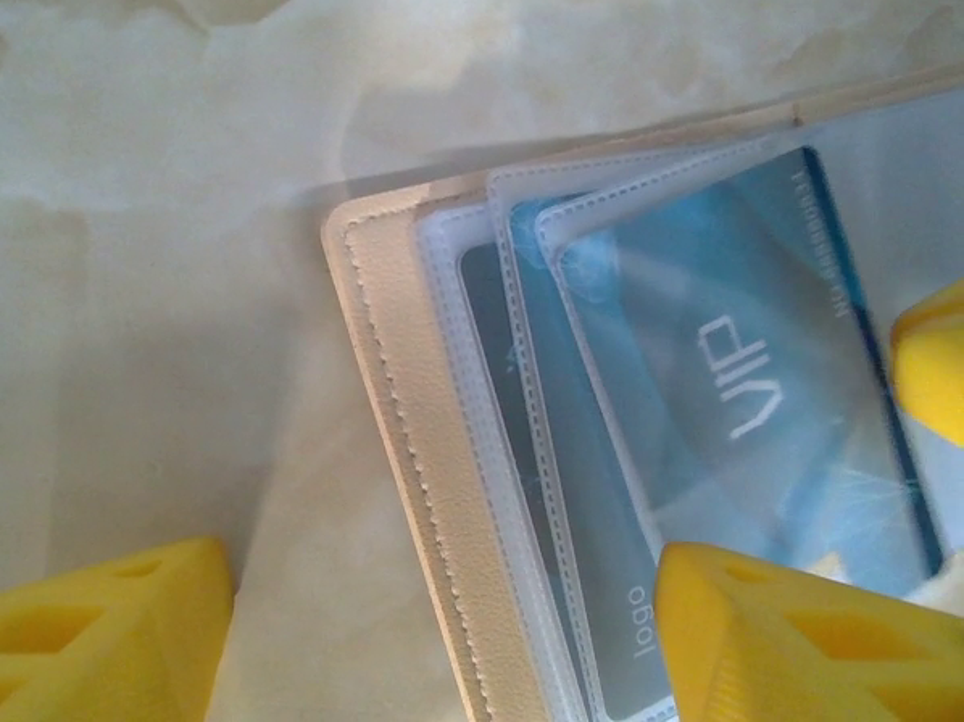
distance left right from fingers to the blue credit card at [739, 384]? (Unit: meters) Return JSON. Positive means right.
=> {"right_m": 0.051}
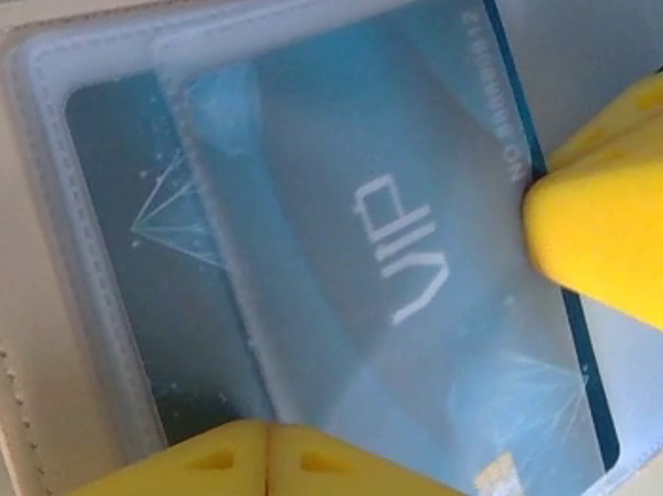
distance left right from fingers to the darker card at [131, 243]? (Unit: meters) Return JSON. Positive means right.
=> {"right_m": -0.018}
